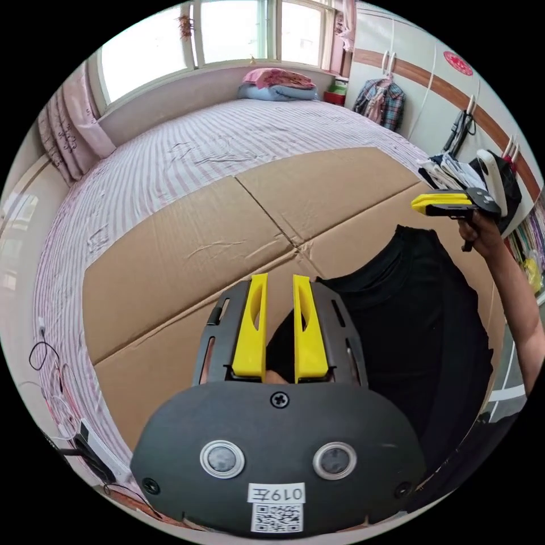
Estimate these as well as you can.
The distance between the lens and the spot at pixel <302, 252> is 26.9 centimeters.
Depth-wise, of the spot at pixel <212, 285> and the spot at pixel <397, 166>, the nearer is the spot at pixel <212, 285>.
The photo places the spot at pixel <153, 218> at a depth of 30.1 centimeters.
Measured in 3D, the distance from the spot at pixel <246, 259> to the spot at pixel <212, 285> is 7.2 centimeters.
